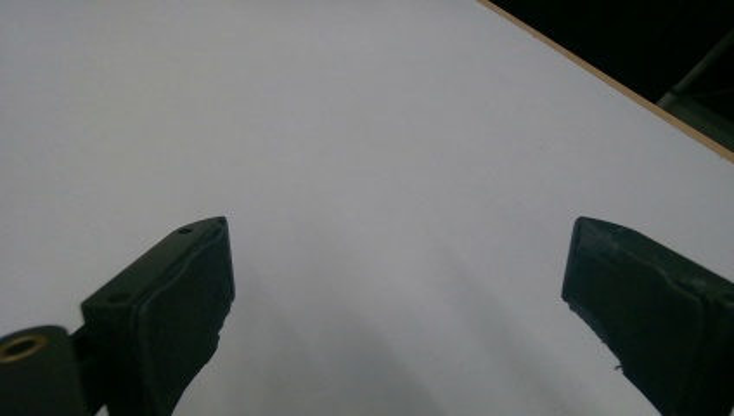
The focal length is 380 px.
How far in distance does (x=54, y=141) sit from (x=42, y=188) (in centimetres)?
2.4

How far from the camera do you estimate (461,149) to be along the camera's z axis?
216mm

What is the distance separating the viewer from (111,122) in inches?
6.26

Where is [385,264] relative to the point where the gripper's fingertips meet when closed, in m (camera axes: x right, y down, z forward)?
(-0.001, 0.014, 0.037)

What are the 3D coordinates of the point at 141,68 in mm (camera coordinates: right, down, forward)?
(-112, -70, 187)

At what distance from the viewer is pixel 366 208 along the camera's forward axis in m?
0.167

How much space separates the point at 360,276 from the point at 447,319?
3.6 cm

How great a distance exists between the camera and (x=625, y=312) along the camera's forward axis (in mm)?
73

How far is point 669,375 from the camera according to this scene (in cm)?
6.4

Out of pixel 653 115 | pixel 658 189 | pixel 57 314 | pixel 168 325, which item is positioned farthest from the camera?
pixel 653 115

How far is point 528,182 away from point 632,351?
0.504 feet

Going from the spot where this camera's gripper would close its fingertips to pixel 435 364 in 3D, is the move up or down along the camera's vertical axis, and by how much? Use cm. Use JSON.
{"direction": "down", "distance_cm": 4.5}

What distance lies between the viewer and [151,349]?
5.8 cm

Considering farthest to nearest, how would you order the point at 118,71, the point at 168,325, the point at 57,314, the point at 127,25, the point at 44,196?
the point at 127,25
the point at 118,71
the point at 44,196
the point at 57,314
the point at 168,325

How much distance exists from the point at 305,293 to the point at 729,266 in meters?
0.237

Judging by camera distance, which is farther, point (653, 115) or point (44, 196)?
point (653, 115)

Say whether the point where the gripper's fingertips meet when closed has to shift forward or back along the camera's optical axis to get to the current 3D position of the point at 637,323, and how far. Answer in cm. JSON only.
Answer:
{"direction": "back", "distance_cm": 4.2}

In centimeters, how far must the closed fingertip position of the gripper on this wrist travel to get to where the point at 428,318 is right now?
4.4

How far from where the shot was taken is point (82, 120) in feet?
0.509

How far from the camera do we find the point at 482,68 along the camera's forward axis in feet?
0.984

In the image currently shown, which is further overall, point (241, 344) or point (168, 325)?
point (241, 344)

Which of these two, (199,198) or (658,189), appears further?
(658,189)

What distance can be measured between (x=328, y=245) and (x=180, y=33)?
0.535 feet

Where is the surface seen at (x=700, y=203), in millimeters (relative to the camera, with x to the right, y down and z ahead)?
(224, -4, 250)

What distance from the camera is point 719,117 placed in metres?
1.256

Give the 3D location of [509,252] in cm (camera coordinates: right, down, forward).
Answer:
(6.7, 2.0, 17.3)

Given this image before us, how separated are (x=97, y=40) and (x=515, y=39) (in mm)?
348
